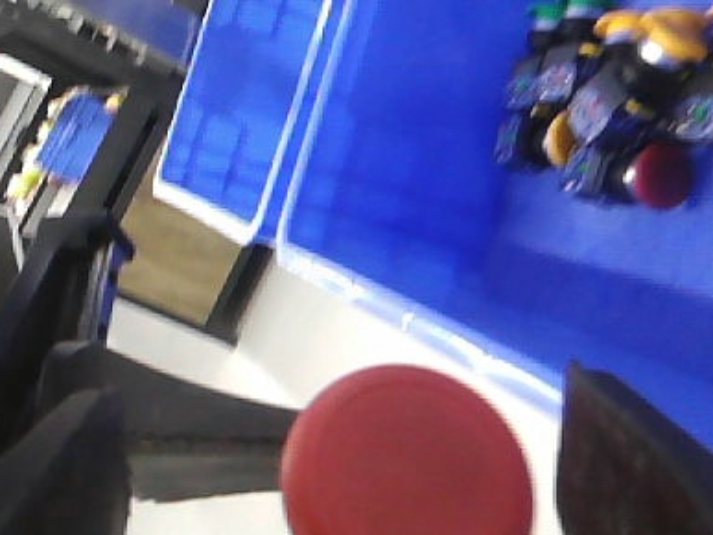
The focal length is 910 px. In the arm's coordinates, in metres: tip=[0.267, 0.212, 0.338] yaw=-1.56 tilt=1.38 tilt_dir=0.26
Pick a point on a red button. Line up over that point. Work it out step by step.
Red button: at (408, 487)
Going straight down, the gripper lands at: (518, 529)
Gap right in the picture ~ -0.009 m
Gap up in the picture ~ 0.007 m
Picture right, in the arm's axes = (cos(yaw), sin(yaw)) = (cos(-1.56), sin(-1.56)) = (0.011, -1.000)
Picture up, in the arm's axes = (-sin(yaw), cos(yaw)) = (1.000, 0.011)
Move = gap right * picture right + gap up * picture up = -0.009 * (0.011, -1.000) + 0.007 * (1.000, 0.011) = (0.007, 0.009) m
Target = tip + move = (0.267, 0.212) + (0.007, 0.009) = (0.274, 0.221) m
Distance to move = sqrt(0.007**2 + 0.009**2) = 0.011 m
Lined up before moving (within 0.02 m)? 0.011 < 0.02, so yes
